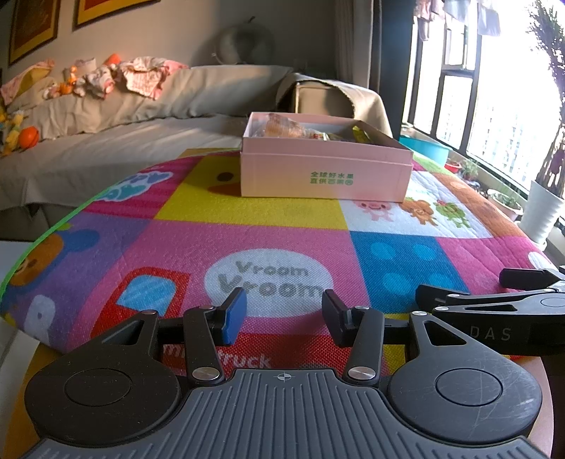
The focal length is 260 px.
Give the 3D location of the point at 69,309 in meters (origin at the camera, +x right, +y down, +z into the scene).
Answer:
(-0.146, 0.052, 0.130)

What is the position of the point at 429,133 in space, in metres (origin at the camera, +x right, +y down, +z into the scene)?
(1.915, -1.316, 2.952)

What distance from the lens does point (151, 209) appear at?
0.258m

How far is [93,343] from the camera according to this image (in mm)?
63

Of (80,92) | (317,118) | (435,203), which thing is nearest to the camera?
(435,203)

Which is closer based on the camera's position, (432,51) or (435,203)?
(435,203)

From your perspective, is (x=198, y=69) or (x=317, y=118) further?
(x=198, y=69)

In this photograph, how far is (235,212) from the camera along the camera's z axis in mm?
262

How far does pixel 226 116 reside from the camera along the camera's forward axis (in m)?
1.121

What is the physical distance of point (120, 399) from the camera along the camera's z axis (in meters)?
0.045

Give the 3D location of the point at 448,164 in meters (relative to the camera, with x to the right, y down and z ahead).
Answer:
(1.619, -0.674, 2.189)

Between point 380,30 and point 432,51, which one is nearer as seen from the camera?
point 380,30

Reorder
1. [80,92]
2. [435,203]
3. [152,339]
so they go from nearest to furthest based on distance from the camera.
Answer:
[152,339] → [435,203] → [80,92]

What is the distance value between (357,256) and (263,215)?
0.101 meters

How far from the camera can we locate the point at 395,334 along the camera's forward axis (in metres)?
0.088

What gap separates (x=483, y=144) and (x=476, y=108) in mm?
405

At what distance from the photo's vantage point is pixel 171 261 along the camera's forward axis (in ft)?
0.633

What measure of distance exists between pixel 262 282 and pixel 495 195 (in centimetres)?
217.9

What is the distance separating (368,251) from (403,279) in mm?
41

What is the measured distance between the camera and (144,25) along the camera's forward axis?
1067 millimetres

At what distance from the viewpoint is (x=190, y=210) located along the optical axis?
0.853 ft

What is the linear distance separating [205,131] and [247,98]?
0.426 metres

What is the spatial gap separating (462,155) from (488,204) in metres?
2.745
